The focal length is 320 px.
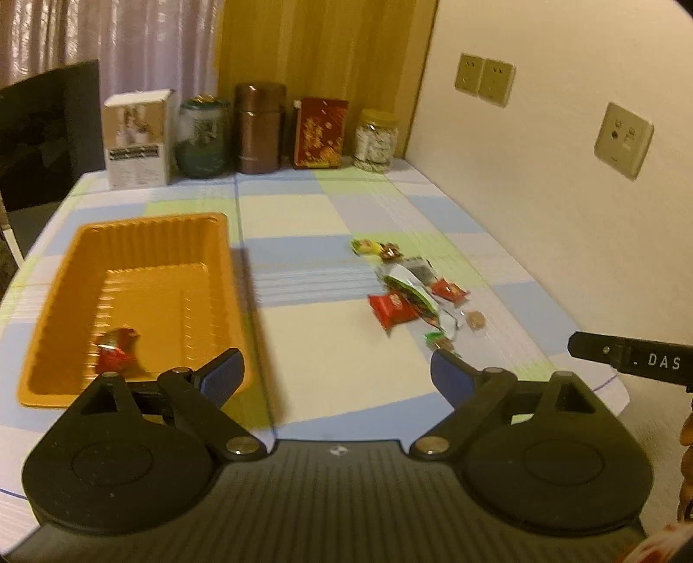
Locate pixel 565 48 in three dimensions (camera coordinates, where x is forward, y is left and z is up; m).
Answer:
(0.330, -0.376, 0.371)

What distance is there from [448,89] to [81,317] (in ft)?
2.69

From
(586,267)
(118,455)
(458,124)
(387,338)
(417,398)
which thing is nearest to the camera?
(118,455)

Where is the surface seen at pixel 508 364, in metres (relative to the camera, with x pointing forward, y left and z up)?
(0.345, -0.209, -0.110)

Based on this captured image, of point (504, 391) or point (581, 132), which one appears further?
point (581, 132)

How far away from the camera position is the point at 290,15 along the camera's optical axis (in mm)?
532

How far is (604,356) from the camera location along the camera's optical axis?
6.20 inches

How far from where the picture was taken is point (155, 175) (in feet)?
1.81

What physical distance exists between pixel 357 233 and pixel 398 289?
0.17m

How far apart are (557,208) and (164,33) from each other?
5.176ft

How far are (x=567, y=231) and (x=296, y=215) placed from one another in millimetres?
461

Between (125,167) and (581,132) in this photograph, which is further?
(125,167)

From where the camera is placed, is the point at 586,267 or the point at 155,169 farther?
the point at 155,169

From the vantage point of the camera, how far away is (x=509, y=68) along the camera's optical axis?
18.04 inches

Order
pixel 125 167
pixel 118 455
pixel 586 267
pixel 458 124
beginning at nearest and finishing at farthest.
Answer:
pixel 118 455
pixel 586 267
pixel 125 167
pixel 458 124

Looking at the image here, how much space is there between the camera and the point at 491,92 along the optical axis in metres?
0.52

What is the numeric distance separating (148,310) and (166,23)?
1.40 meters

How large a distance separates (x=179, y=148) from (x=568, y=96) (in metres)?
0.73

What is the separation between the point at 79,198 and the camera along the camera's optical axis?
496 mm

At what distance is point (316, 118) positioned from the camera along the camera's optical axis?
628 millimetres

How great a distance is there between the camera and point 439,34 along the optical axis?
2.016 ft

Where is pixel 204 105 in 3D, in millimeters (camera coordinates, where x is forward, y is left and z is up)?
(537, 261, 333)

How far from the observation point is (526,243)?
0.51m
